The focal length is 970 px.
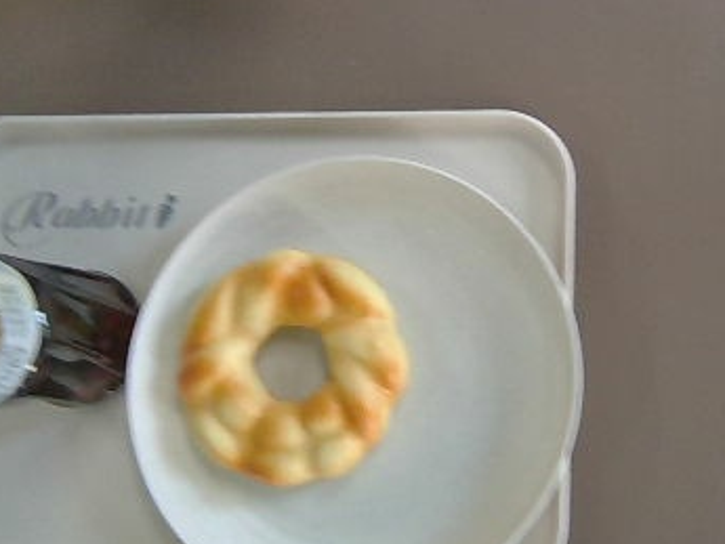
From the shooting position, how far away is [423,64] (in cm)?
47.1

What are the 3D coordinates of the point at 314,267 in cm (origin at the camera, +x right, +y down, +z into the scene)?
(-2.2, -0.2, 45.2)

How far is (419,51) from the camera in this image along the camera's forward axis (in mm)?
472

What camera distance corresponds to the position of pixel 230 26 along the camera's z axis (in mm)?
495

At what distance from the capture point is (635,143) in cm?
44.5

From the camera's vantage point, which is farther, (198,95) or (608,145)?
(198,95)

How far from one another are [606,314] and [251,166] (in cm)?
18.6

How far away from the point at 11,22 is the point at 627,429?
373mm

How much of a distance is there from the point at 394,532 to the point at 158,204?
19.6 cm

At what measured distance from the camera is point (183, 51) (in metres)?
0.499

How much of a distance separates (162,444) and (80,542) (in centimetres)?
6.8

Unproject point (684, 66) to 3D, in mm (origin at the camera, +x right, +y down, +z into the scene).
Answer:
(151, -97, 443)

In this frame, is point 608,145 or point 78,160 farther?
point 78,160

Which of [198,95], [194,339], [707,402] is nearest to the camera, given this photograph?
[707,402]

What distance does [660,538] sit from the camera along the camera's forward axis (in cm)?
42.5

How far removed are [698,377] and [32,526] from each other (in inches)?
12.76

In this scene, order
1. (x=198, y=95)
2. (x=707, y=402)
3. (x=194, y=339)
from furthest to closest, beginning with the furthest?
(x=198, y=95), (x=194, y=339), (x=707, y=402)

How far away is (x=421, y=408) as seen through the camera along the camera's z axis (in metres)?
0.450

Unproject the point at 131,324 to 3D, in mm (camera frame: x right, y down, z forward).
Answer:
(-109, 25, 475)

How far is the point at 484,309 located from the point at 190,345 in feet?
0.448

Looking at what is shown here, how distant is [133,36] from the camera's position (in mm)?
506

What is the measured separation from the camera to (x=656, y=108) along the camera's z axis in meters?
0.444

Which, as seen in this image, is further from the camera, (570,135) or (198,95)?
(198,95)
